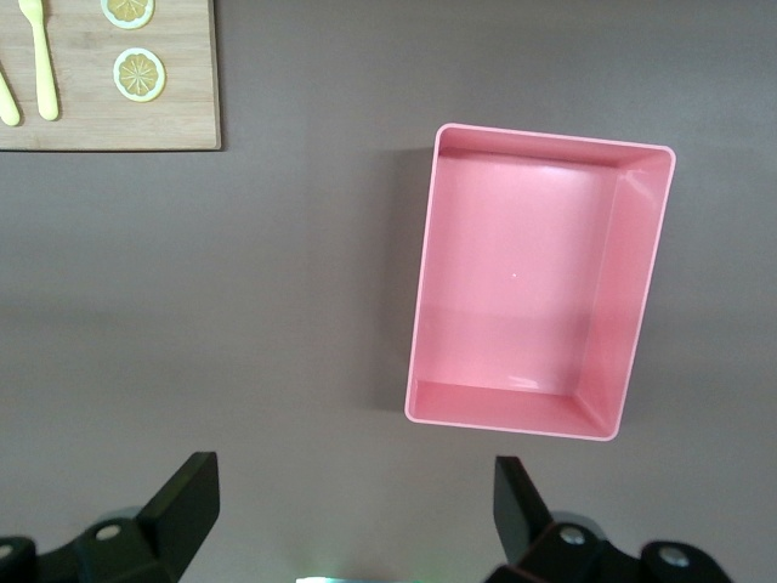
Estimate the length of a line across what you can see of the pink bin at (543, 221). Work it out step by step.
True span ≈ 25.4 cm
Opposite edges: (421, 271), (646, 295)
Apparent span = √((646 − 421)² + (295 − 271)²) = 226 px
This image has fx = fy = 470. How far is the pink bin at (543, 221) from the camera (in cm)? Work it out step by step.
Depth = focal length × true span / apparent span = 470 × 25.4 / 226 = 52.8 cm
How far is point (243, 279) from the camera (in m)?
0.604
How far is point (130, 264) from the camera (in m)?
0.604
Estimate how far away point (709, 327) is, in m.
0.598
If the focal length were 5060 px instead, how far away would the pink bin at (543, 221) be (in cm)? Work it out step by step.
Depth = focal length × true span / apparent span = 5060 × 25.4 / 226 = 568.7 cm
